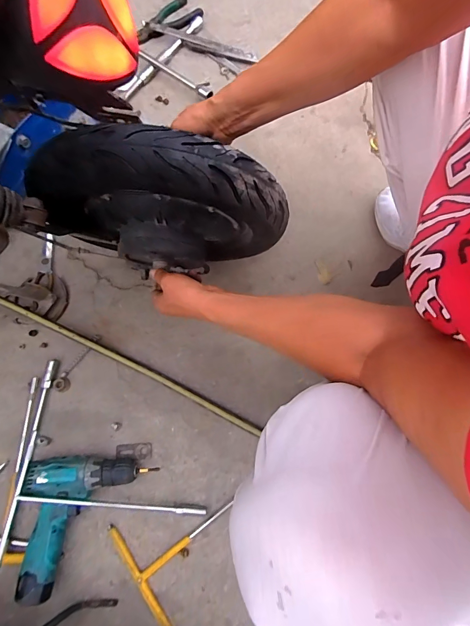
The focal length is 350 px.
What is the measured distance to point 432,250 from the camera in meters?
0.210

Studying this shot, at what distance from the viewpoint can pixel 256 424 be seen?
1.970ft

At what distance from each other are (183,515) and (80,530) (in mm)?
172

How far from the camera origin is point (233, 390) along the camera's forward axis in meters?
0.632

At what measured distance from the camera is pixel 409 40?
31.8 centimetres

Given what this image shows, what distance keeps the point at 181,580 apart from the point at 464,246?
617 mm

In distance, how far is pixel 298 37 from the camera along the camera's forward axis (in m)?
0.365

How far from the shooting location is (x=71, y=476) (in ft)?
1.805

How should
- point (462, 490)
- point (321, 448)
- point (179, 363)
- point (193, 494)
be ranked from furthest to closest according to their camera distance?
point (179, 363), point (193, 494), point (321, 448), point (462, 490)

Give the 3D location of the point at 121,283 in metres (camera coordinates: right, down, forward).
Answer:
(-0.227, -0.059, 0.692)

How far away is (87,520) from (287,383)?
0.407 metres

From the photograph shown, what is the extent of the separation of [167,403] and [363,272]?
44.7cm

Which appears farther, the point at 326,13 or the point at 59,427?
the point at 59,427

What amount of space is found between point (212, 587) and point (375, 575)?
495 millimetres

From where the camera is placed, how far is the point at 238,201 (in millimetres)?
395

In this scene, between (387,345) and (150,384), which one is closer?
(387,345)

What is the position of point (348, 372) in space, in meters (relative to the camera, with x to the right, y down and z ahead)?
(0.097, 0.051, 0.295)

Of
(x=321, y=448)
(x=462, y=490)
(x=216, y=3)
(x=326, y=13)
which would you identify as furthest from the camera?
(x=216, y=3)

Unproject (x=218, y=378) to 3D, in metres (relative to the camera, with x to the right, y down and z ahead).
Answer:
(-0.030, 0.120, 0.638)

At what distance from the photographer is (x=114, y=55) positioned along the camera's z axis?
200mm

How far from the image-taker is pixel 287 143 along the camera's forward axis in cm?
75.9

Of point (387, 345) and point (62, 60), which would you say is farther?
point (387, 345)

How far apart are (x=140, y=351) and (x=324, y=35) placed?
1.760ft
